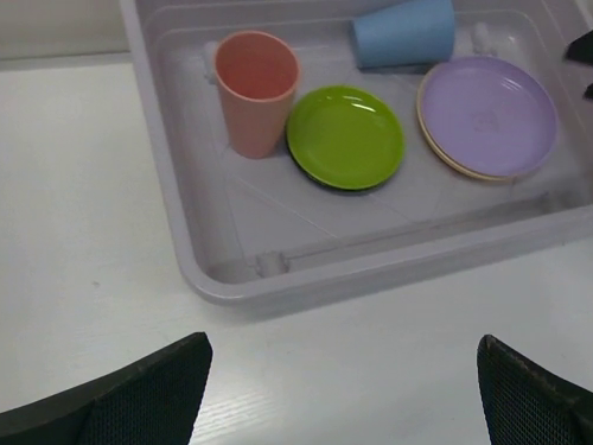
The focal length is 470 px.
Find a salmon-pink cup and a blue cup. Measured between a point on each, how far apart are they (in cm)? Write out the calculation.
Salmon-pink cup: pixel (257, 68), depth ≈ 50.7 cm
Blue cup: pixel (410, 32), depth ≈ 60.6 cm
Offset in the image plane ≈ 20.2 cm
Depth offset = 60.6 − 50.7 = 9.9 cm
Straight-line distance = √(offset in the image plane² + depth offset²) = √(20.2² + 9.9²) = 22.5 cm
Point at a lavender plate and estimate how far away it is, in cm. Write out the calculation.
Location: (486, 113)
Opposite edges: (422, 83), (550, 147)
Size in pixels = √((550 − 422)² + (147 − 83)²) = 143 px
Physical size ≈ 20.5 cm
Distance from the camera = focal length × physical size / size in pixels = 470 × 20.5 / 143 = 67.4 cm
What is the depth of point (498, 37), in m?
0.73
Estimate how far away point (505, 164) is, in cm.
66.0
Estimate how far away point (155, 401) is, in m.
0.11
